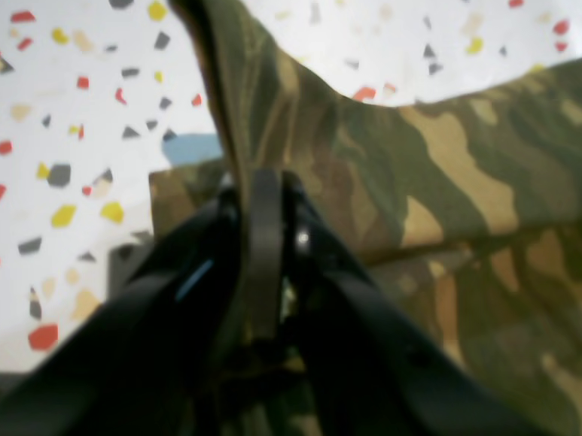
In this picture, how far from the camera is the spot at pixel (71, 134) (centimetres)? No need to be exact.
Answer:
21
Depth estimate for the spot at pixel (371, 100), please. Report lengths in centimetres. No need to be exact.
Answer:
21
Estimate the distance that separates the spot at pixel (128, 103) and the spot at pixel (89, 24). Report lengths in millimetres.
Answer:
58
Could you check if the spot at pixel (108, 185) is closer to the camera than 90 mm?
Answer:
no
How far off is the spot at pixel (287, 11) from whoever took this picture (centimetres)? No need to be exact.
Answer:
23
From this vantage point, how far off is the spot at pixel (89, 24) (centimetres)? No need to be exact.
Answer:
23
